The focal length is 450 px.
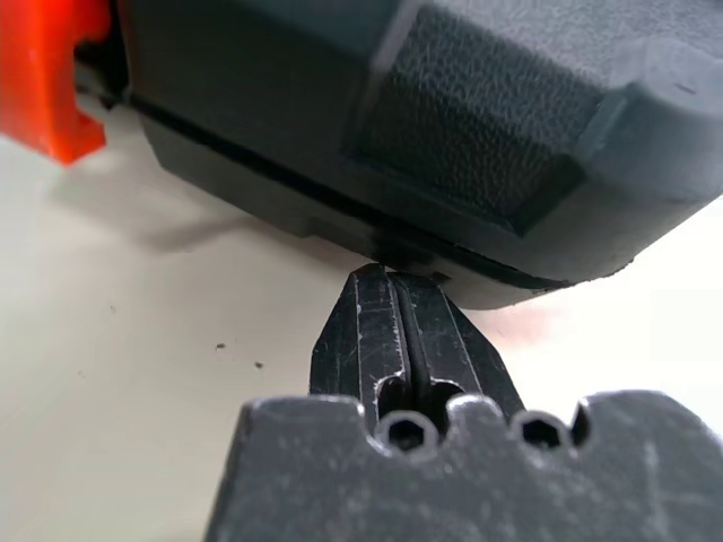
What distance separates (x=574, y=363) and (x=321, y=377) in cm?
7.8

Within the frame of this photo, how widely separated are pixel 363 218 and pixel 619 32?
0.152 ft

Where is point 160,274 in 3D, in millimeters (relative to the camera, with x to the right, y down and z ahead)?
(-45, 1, 102)

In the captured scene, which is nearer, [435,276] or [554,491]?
[554,491]

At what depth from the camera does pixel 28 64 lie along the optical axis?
0.212ft

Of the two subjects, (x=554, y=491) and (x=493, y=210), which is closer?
(x=554, y=491)

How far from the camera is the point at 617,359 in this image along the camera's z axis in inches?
4.57

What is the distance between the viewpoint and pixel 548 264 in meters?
0.08

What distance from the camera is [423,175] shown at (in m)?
0.07

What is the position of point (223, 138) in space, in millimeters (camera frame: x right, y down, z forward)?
(-22, -22, 74)

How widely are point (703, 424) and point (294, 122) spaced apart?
64 mm

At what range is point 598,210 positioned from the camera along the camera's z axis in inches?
2.52

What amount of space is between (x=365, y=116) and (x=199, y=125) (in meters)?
0.03

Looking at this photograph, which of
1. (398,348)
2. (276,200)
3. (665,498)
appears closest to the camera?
(665,498)

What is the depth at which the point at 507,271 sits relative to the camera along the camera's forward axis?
0.08 meters

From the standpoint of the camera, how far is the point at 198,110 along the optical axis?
0.07 metres

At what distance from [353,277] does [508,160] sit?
32 mm

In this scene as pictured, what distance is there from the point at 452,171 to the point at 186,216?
0.07 m

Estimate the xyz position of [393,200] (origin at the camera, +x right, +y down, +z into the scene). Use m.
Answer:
(0.006, -0.011, 0.071)

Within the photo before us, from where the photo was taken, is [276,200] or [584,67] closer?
[584,67]

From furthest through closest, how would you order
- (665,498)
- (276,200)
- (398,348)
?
(276,200) → (398,348) → (665,498)

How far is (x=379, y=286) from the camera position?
77 mm

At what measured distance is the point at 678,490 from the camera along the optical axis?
0.143 feet
